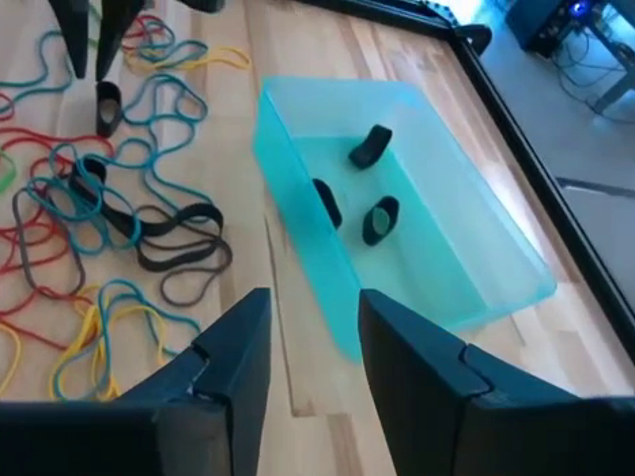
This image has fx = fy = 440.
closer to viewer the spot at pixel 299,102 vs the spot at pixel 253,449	The spot at pixel 253,449
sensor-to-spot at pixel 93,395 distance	0.253m
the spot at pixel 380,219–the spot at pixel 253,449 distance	0.337m
